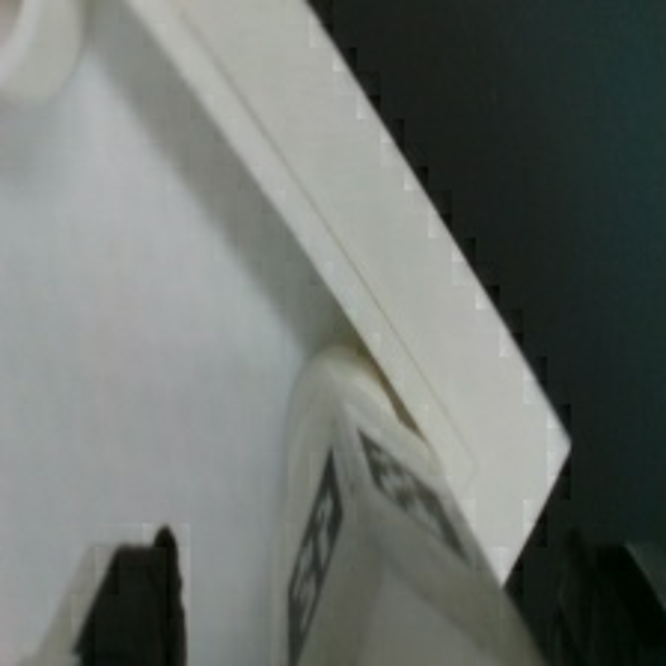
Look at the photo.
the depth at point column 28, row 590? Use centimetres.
Roughly 14.7 centimetres.
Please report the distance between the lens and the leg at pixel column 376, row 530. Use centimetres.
Roughly 7.0 centimetres.
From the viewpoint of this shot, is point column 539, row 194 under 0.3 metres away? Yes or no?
Yes.
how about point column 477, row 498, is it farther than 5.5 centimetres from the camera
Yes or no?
Yes.
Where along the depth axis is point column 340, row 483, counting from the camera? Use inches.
Roughly 3.3 inches.
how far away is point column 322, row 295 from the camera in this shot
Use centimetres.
Roughly 14.8 centimetres.
